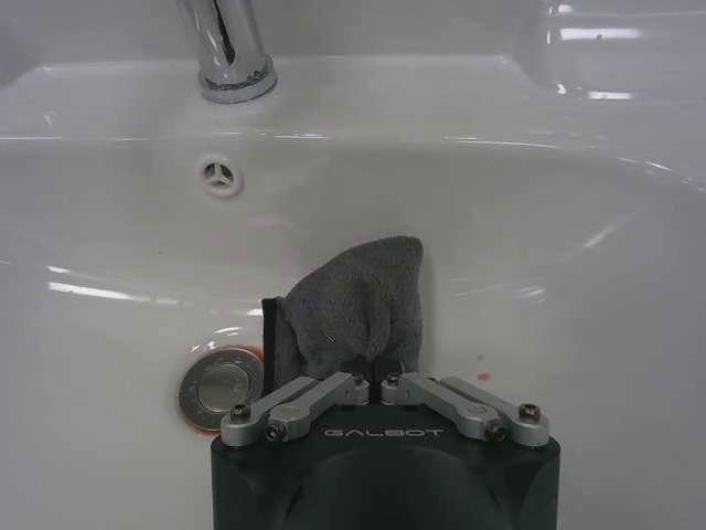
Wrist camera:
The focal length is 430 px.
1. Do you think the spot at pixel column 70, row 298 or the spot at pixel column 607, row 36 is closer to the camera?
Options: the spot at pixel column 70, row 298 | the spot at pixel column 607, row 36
the spot at pixel column 607, row 36
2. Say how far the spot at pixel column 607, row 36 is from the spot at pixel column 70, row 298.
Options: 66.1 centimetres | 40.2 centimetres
40.2 centimetres
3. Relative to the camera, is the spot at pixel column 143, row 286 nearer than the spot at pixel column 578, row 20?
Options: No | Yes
No
